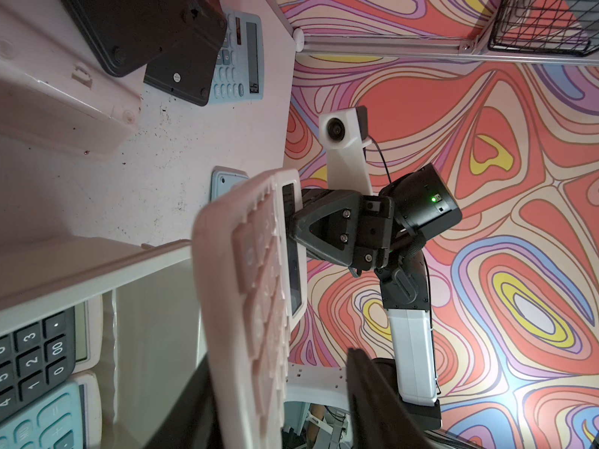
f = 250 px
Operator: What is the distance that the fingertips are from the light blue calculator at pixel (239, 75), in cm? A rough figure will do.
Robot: 44 cm
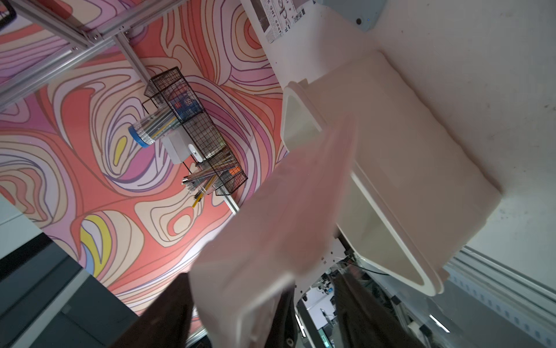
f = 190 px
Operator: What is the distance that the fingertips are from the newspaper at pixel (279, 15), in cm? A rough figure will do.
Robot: 44 cm
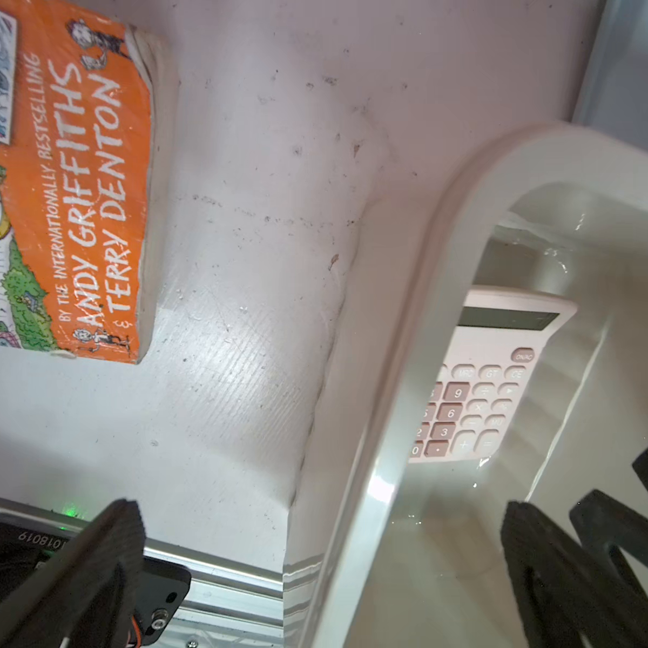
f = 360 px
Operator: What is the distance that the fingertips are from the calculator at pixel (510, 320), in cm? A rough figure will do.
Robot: 18 cm
